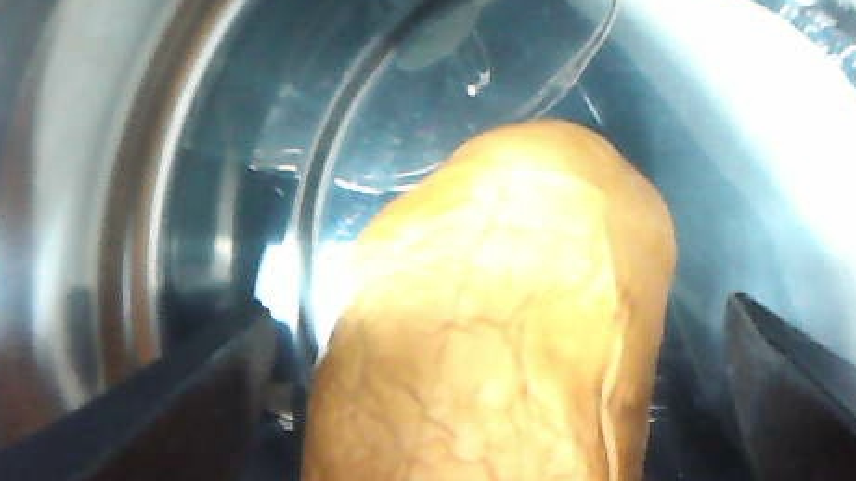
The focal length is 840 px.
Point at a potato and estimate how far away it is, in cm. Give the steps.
Position in the image: (476, 428)
Opposite edges: (335, 334), (651, 376)
Size in the image = √((651 - 335)² + (376 - 334)²) = 319 px
Physical size ≈ 4.3 cm
Distance = focal length · physical size / size in the image = 840 · 4.3 / 319 = 11.3 cm
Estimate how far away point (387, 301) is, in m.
0.11
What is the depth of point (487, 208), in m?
0.11
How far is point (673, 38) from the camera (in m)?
0.18
